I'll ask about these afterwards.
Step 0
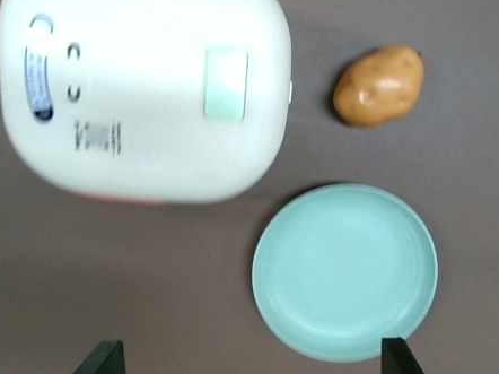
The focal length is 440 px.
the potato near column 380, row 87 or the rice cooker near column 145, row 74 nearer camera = rice cooker
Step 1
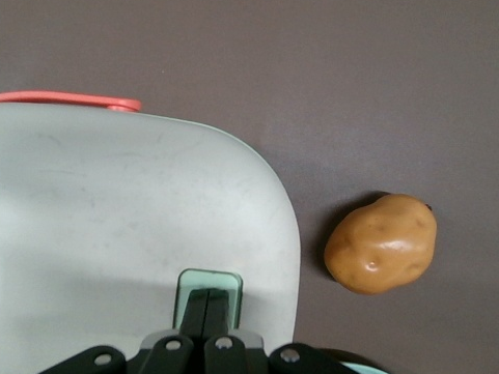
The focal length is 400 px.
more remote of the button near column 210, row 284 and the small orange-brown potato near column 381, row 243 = small orange-brown potato
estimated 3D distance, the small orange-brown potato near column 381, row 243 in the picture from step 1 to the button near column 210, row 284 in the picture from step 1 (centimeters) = 17.8
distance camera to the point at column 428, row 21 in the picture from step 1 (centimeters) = 34.4
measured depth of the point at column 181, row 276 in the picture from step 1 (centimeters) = 15.7
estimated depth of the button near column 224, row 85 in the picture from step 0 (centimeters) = 26.9
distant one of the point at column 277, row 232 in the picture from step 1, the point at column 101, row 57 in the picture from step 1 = point at column 101, row 57 in the picture from step 1
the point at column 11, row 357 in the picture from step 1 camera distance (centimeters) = 15.6
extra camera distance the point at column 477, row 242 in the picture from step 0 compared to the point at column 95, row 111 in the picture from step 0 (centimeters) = 18.4
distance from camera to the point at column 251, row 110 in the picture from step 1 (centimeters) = 34.0
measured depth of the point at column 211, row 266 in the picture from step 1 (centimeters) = 15.8
